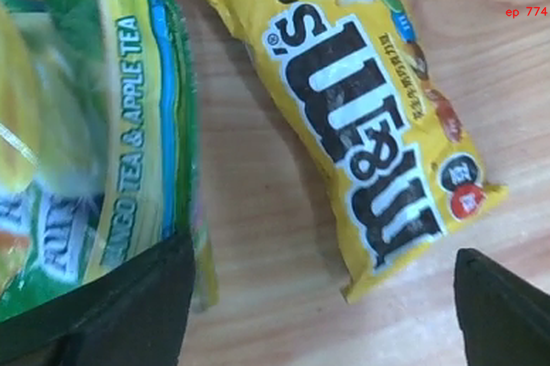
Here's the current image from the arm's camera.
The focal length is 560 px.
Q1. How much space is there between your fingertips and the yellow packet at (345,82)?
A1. Around 4.7 cm

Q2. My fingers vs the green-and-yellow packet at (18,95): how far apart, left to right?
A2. Left by 7.2 cm

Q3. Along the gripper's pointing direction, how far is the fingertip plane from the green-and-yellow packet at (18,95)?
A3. Around 1.7 cm

